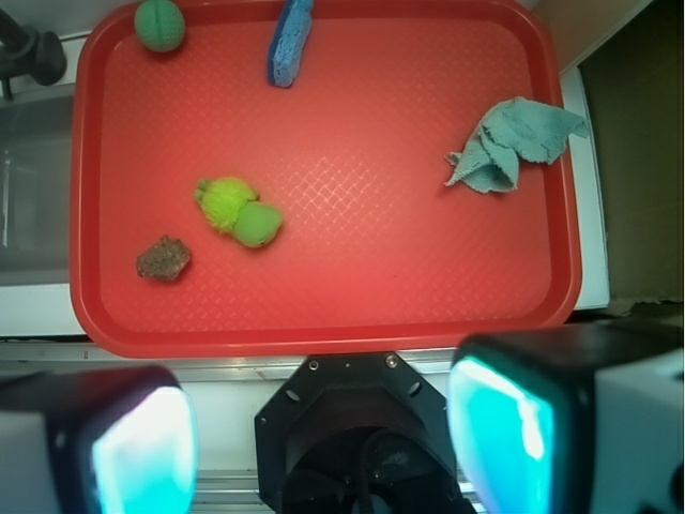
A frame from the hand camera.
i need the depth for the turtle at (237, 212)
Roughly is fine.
27 centimeters.
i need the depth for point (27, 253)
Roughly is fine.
30 centimeters.
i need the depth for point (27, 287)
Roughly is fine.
30 centimeters.
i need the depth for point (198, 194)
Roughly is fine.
28 centimeters.
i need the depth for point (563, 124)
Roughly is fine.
28 centimeters.
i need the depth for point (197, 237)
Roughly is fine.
29 centimeters.
